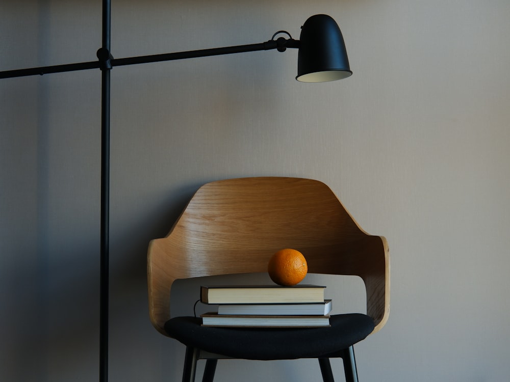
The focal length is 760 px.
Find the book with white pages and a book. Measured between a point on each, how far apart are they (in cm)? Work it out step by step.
Book with white pages: at (277, 309), depth ≈ 160.0 cm
Book: at (264, 321), depth ≈ 158.1 cm
Offset in the image plane ≈ 3.4 cm
Depth offset = 160.0 - 158.1 = 1.9 cm
Total distance = √(offset in the image plane² + depth offset²) = √(3.4² + 1.9²) = 3.9 cm
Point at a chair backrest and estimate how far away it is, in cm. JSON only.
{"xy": [263, 232], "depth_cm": 197.8}
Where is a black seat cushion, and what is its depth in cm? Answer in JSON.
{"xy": [272, 337], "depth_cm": 149.2}
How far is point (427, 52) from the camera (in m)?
2.11
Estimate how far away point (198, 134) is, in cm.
212.5
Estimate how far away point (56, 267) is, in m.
2.13
